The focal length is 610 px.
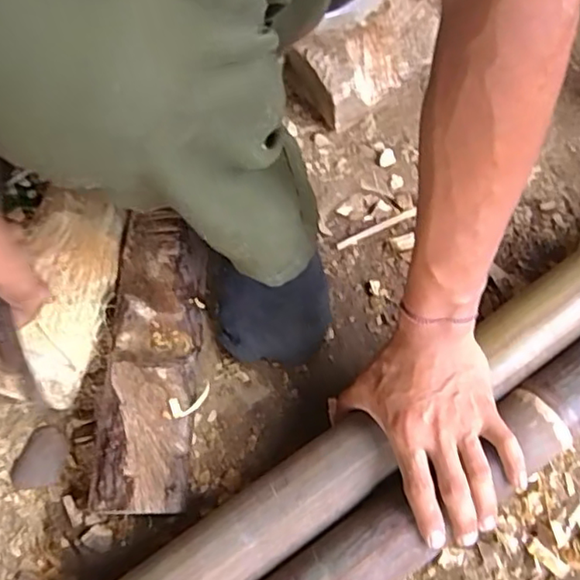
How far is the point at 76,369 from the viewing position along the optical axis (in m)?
0.531

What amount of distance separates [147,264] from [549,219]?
37.2cm

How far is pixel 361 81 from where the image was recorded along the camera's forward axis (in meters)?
0.620

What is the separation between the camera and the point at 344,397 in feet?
1.576

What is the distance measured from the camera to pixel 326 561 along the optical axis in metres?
0.416

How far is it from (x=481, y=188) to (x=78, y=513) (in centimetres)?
41.3

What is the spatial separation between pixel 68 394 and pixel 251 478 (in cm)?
16.2

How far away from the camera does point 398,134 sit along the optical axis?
63.1 centimetres

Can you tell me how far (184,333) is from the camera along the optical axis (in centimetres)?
53.2

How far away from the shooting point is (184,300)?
0.535 m

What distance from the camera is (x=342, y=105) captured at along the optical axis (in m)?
0.605

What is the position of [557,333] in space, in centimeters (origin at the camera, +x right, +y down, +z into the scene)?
(21.8, 3.6, 46.4)

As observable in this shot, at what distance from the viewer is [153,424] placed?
0.504 meters

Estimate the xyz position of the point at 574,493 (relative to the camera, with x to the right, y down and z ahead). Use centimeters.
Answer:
(24.1, 17.2, 46.2)

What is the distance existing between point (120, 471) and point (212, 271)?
19.1cm

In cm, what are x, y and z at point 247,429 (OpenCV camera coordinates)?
(-3.3, 12.5, 53.5)

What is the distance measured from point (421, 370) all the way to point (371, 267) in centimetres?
17.9
